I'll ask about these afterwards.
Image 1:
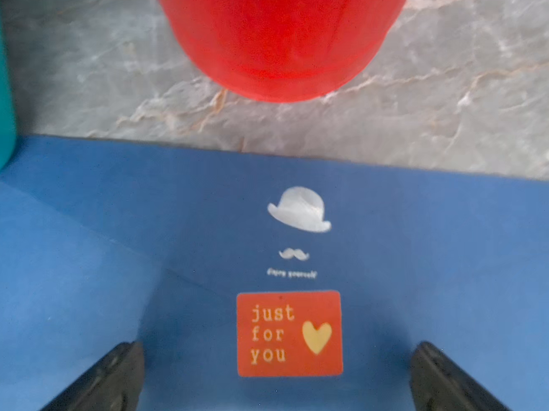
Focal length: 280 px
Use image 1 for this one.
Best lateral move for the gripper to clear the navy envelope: right.
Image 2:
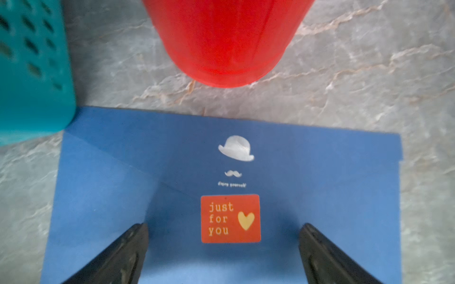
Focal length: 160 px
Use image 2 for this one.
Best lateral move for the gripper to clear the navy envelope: right.
